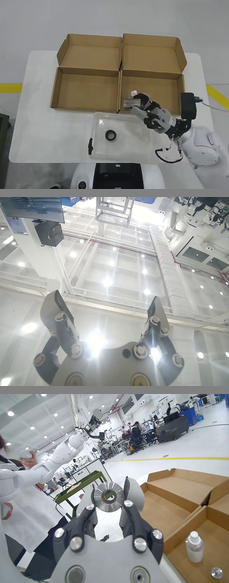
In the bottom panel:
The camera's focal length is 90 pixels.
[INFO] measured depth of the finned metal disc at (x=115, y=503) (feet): 0.4
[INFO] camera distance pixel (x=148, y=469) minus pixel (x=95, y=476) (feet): 3.4
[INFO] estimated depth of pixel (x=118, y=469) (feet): 11.3
